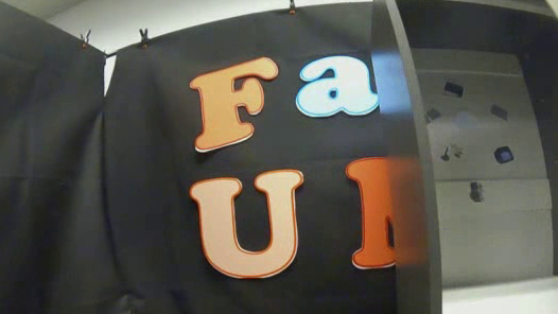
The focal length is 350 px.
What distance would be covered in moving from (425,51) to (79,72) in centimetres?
108.4

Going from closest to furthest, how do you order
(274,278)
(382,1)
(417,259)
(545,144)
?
(417,259) → (382,1) → (545,144) → (274,278)

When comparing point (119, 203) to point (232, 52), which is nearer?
point (119, 203)

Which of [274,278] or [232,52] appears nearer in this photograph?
[274,278]

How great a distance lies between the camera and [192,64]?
1.129 m

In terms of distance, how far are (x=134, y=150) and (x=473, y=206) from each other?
977mm

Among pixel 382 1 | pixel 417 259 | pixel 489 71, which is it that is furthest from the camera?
pixel 489 71

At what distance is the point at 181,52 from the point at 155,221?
0.665 m

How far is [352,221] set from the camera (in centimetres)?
86.4

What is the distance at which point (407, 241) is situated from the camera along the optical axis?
0.512 metres

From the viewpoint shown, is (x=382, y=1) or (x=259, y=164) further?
(x=259, y=164)

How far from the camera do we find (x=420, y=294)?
0.406 meters

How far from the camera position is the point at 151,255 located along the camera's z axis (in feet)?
3.116

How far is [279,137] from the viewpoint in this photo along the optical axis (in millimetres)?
995

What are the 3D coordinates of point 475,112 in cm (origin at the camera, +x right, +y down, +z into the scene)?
(43.8, -14.2, 69.8)

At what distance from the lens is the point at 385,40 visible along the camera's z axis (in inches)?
21.43

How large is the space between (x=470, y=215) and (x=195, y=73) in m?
0.950

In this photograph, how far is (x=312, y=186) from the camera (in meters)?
0.923

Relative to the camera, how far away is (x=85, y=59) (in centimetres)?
108.4

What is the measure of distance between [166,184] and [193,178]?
0.097m

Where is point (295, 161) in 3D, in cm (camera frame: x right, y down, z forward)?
(4.5, 1.5, 95.9)

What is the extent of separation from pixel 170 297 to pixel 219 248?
24.4 cm

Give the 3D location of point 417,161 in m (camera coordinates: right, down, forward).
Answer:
(0.172, 0.001, 0.410)
